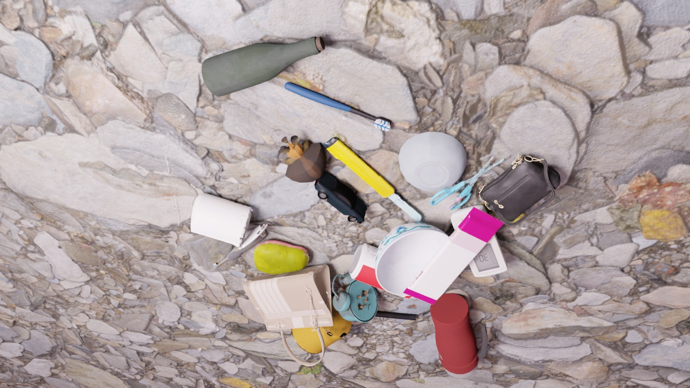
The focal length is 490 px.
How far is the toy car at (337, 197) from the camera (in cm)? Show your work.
Opposite edges: (315, 181), (364, 219)
True size across the view ~ 10.5 cm
Size in the image = sqrt((364 - 315)**2 + (219 - 181)**2) = 62 px
Distance = focal length * true size / size in the image = 490 * 10.5 / 62 = 83.0 cm
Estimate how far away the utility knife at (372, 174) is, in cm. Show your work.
Opposite edges: (328, 140), (420, 221)
True size across the view ~ 20.3 cm
Size in the image = sqrt((420 - 328)**2 + (221 - 140)**2) = 123 px
Distance = focal length * true size / size in the image = 490 * 20.3 / 123 = 80.9 cm
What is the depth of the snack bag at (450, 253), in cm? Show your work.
Opposite edges: (488, 213), (419, 299)
True size across the view ~ 18.5 cm
Size in the image = sqrt((488 - 419)**2 + (299 - 213)**2) = 110 px
Distance = focal length * true size / size in the image = 490 * 18.5 / 110 = 82.4 cm
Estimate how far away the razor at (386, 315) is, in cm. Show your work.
Opposite edges: (362, 320), (417, 318)
True size across the view ~ 12.1 cm
Size in the image = sqrt((417 - 362)**2 + (320 - 318)**2) = 55 px
Distance = focal length * true size / size in the image = 490 * 12.1 / 55 = 107.8 cm
